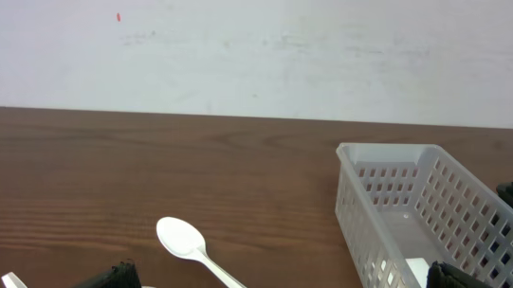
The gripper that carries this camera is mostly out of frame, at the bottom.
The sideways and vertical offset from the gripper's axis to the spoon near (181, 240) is 10cm left and 13cm down.
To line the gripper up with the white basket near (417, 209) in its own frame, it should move 17cm right and 14cm down.
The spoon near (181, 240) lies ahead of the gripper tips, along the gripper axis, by 18cm.
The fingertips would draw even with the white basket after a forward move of 25cm.
